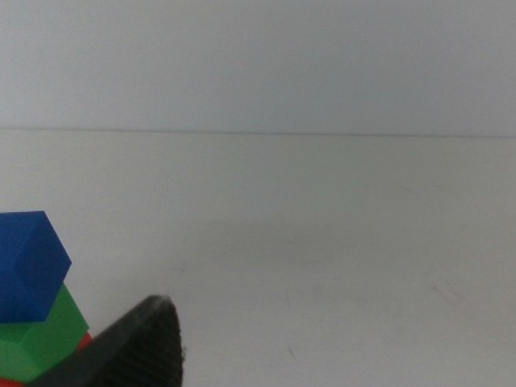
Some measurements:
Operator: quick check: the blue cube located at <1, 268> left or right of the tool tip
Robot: left
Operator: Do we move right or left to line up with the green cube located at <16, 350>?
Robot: left
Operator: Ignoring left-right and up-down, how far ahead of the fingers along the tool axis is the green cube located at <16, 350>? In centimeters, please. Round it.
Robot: around 21 cm
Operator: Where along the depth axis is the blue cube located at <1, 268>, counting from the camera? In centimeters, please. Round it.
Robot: around 36 cm
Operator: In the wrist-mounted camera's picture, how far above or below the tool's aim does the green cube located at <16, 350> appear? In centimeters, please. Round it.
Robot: 16 cm down
